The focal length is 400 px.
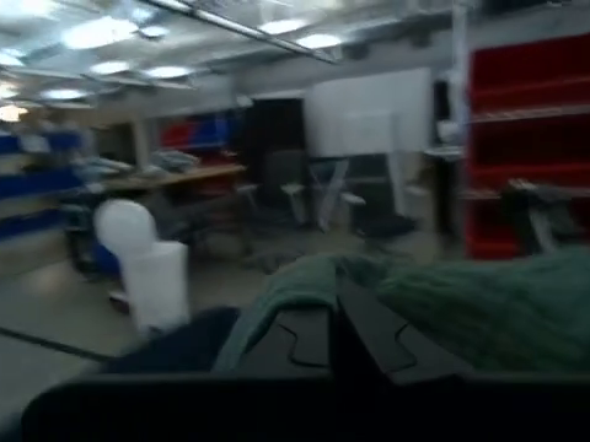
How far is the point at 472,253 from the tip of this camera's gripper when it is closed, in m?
1.937

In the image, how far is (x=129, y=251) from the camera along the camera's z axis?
8.235ft

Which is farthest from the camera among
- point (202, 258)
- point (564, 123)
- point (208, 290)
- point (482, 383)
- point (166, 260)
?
point (202, 258)

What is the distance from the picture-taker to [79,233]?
3732 millimetres

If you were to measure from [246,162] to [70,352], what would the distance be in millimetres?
2418

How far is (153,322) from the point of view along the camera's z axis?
8.409ft

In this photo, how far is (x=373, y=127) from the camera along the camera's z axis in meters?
4.242

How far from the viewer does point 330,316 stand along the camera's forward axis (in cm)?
8.0

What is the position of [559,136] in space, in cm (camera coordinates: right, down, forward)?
(112.6, -35.8, 166.9)

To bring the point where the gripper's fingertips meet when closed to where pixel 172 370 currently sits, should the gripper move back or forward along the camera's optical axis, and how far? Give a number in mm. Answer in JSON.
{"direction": "forward", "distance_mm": 304}

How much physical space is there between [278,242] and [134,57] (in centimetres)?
298.2

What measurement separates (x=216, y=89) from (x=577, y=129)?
4.527 metres

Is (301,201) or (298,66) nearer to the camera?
(301,201)

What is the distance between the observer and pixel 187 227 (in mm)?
3790

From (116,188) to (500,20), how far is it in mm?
3174

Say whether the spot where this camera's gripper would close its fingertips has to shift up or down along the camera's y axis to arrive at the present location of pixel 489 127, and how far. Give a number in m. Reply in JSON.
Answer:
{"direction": "up", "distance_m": 0.438}

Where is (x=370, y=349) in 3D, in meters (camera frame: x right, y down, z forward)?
(0.013, 0.022, 0.069)

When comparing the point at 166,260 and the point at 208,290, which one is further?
the point at 208,290

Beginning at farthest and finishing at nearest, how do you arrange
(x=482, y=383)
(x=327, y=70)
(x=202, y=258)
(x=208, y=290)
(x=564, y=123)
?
(x=327, y=70) > (x=202, y=258) > (x=208, y=290) > (x=564, y=123) > (x=482, y=383)

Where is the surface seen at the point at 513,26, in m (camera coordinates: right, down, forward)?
(1.087, -0.971, 1.962)

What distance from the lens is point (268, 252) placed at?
380.7 centimetres

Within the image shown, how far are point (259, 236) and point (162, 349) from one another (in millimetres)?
3782

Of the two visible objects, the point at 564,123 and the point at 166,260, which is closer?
the point at 564,123

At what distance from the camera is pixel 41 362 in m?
2.382

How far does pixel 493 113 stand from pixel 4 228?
14.556 feet

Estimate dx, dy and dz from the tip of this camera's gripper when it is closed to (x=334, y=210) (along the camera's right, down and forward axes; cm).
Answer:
(39.6, -12.6, 396.4)

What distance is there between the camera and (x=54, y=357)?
7.924 feet
